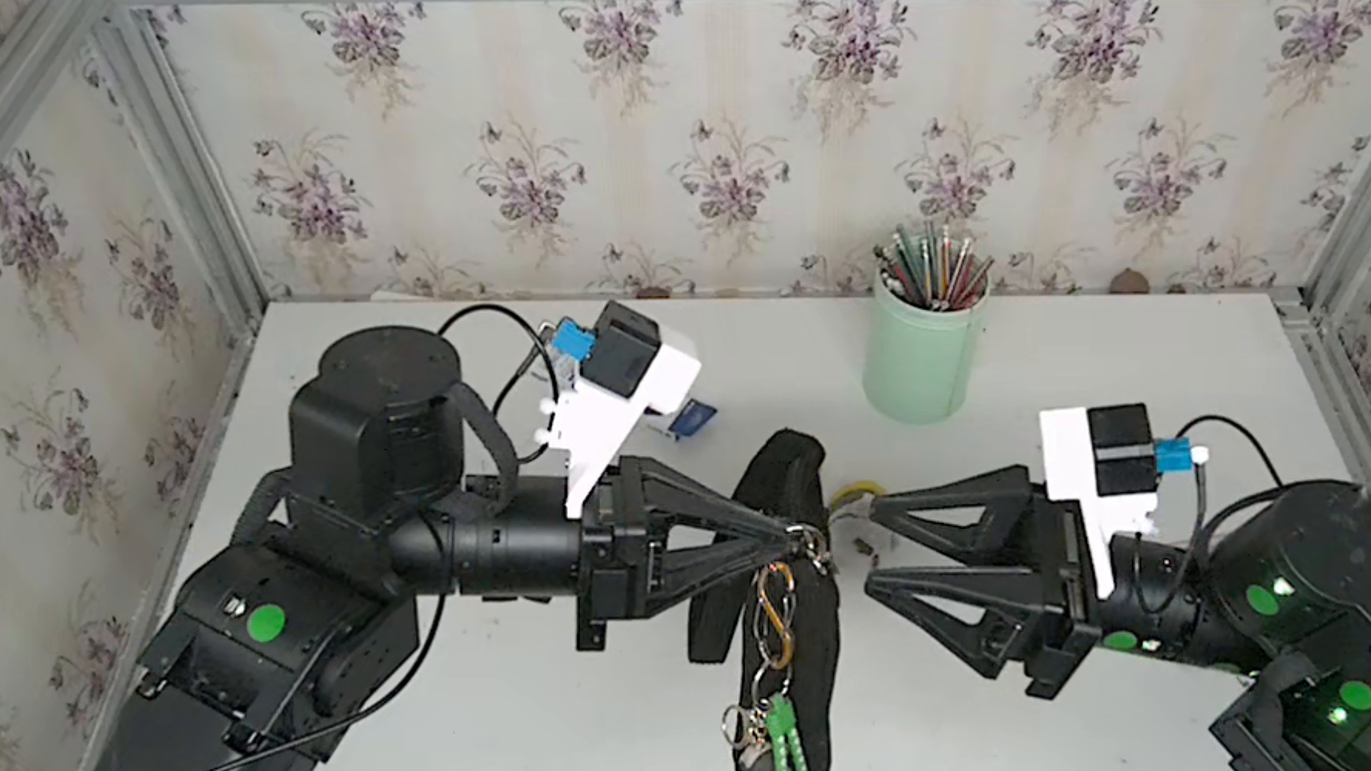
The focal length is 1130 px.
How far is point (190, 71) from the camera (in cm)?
106.7
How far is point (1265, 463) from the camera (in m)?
0.578
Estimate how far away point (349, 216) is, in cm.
120.0
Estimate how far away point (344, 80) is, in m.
1.078
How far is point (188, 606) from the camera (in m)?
0.452
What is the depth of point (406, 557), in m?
0.498
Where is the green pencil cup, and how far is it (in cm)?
(918, 370), 111.8 cm
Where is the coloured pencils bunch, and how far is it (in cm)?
(938, 270), 107.3 cm
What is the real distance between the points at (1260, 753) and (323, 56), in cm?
96.8
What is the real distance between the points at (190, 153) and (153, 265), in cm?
11.5
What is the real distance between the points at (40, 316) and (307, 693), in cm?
66.0
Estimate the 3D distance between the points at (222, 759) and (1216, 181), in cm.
107.7
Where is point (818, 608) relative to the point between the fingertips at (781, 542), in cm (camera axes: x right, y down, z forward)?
1.9, 3.5, 1.4
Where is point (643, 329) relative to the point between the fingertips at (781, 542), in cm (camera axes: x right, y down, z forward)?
-6.2, -10.1, -5.8
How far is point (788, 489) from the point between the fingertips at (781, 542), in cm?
17.1
